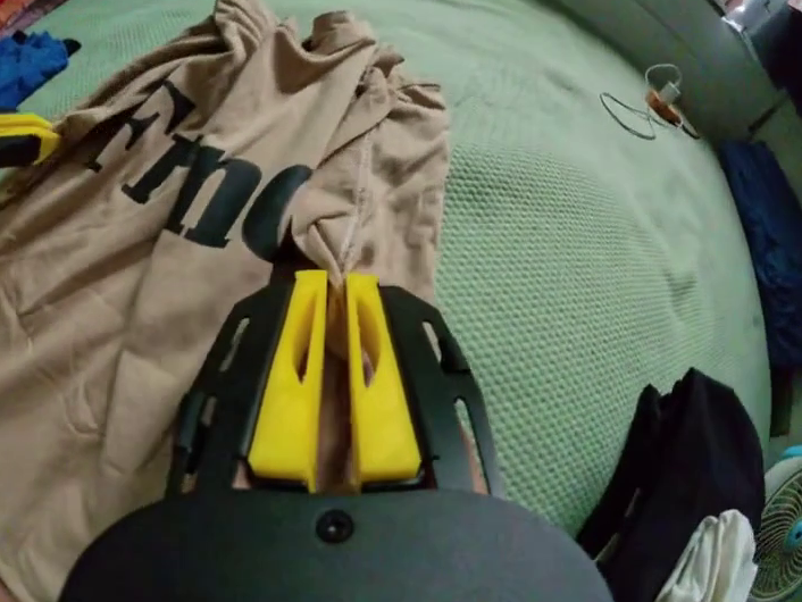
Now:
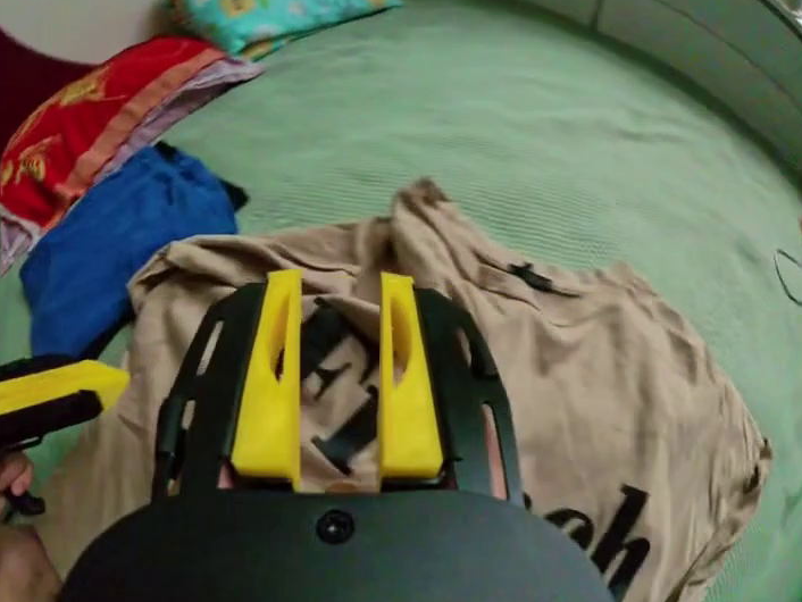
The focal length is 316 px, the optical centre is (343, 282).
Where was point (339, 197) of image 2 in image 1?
[151, 30]
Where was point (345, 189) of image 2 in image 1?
[158, 25]
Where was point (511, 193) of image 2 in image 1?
[297, 15]
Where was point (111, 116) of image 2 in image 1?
out of view
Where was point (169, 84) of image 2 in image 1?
out of view
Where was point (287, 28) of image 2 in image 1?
out of view
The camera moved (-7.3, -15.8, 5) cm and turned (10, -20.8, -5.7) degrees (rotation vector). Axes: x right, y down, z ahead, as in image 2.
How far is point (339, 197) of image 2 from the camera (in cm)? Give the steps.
Match in image 1: (151, 30)
Lens distortion: too large to triangulate
Estimated depth ≈ 28.9 cm
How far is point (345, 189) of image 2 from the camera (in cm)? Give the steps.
Match in image 1: (158, 25)
Lens distortion: too large to triangulate
Estimated depth ≈ 29.3 cm
